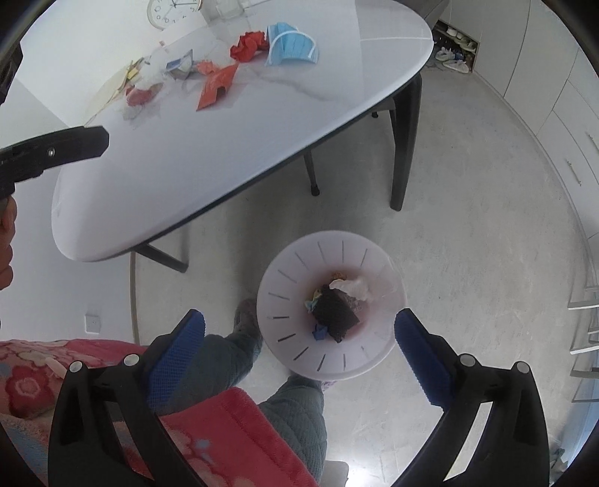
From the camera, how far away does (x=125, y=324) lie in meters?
1.03

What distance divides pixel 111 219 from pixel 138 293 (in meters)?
1.16

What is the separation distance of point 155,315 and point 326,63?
131.0 cm

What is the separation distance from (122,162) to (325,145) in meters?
1.00

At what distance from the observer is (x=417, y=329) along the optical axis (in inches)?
3.21

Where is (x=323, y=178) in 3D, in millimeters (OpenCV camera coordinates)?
(115, -317, 1040)

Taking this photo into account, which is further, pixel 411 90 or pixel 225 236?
pixel 225 236

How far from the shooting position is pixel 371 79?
0.21 meters

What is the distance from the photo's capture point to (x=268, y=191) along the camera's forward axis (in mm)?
1085

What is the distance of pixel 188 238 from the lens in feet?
3.68

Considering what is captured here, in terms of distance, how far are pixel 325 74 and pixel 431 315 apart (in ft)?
2.87

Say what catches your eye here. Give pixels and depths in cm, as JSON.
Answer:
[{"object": "white trash bin", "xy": [296, 348], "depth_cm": 41.7}, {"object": "crumpled white tissue", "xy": [354, 287], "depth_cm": 52.0}]

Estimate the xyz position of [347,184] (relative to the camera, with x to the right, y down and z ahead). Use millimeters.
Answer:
(220, -281, 1005)

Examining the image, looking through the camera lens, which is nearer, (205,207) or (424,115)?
(205,207)

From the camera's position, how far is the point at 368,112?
20.6 cm

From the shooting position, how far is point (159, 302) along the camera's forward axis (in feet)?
3.49

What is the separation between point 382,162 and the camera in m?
1.00

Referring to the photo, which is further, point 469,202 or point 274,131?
point 469,202
